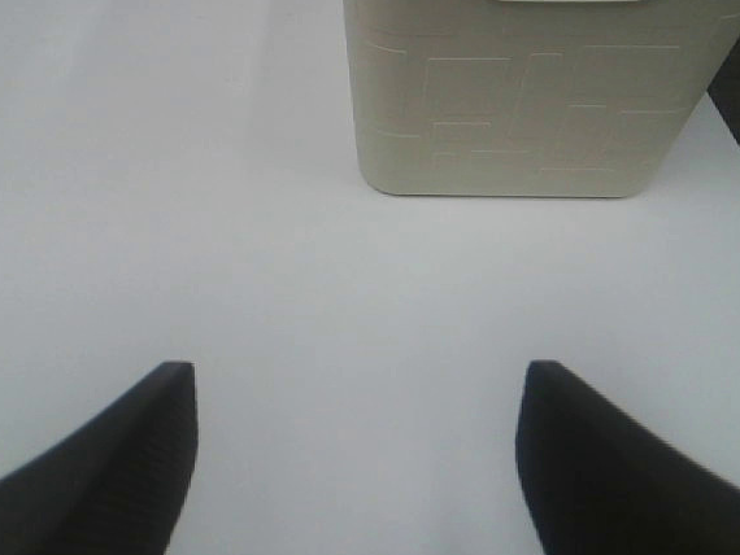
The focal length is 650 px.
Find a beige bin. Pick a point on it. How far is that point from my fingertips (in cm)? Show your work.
Where the fingertips would meet: at (358, 409), depth ≈ 12.0 cm
Beige bin: at (539, 82), depth ≈ 37.6 cm
Forward = object depth − fingertip depth = 37.6 − 12.0 = 25.6 cm
Right of the fingertips ≈ 10.5 cm
Down from the fingertips ≈ -12.3 cm
Straight-line distance = √(forward² + right² + down²) = √(25.6² + 10.5² + (-12.3)²) = 30.3 cm
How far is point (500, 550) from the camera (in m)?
0.334
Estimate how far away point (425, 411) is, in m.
0.379
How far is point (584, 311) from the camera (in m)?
0.416
